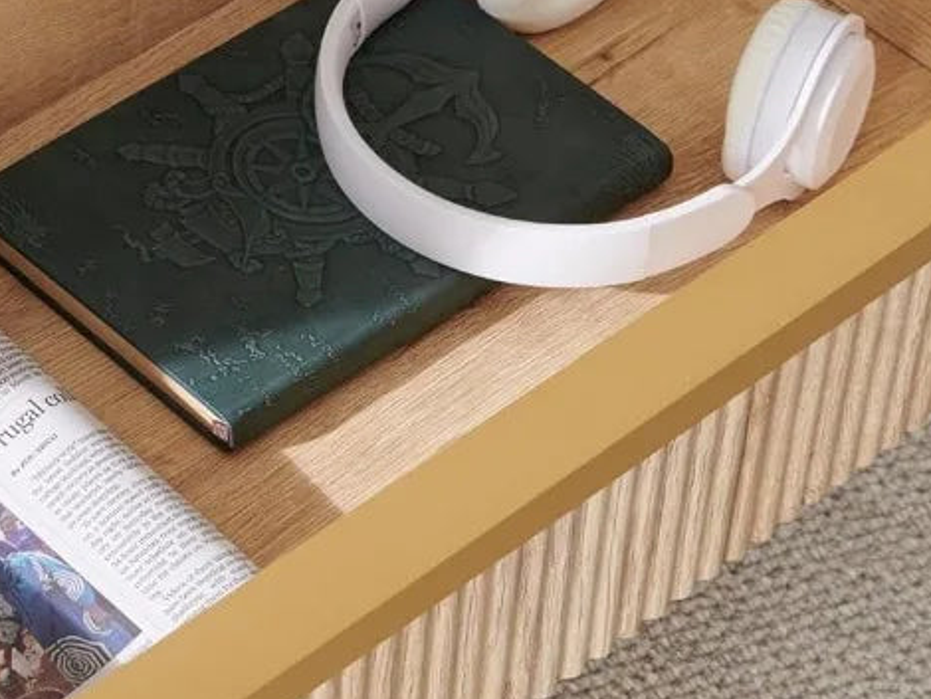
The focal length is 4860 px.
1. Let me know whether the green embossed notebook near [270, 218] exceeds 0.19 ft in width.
Yes
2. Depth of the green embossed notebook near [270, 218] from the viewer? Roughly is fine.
Around 6 ft
